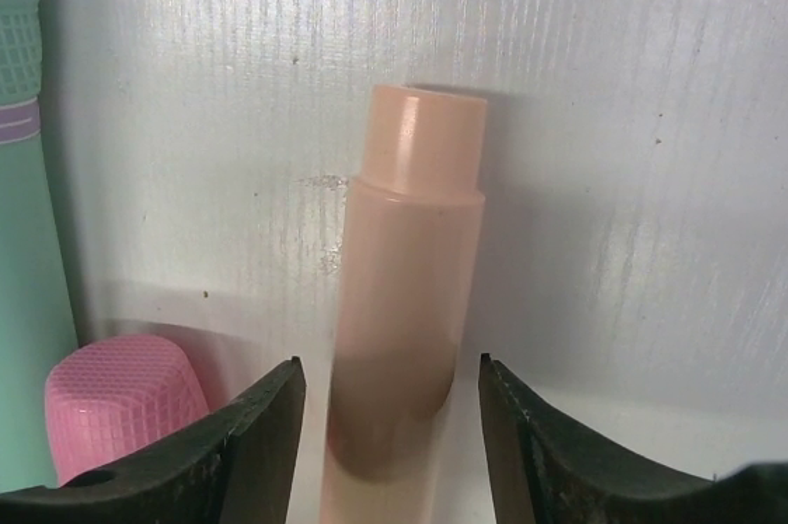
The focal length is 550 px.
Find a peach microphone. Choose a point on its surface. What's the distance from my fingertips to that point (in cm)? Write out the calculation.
Where the fingertips would meet: pixel (390, 373), depth ≈ 14.9 cm
Peach microphone: pixel (407, 283), depth ≈ 12.3 cm
Forward = object depth - fingertip depth = 12.3 - 14.9 = -2.6 cm
Right of the fingertips ≈ 0.5 cm
Down from the fingertips ≈ -2.3 cm
Total distance = sqrt(forward^2 + right^2 + down^2) = sqrt((-2.6)^2 + 0.5^2 + (-2.3)^2) = 3.5 cm
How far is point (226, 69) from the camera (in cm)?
13.7
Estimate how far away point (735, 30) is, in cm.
11.3
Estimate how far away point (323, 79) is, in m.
0.133
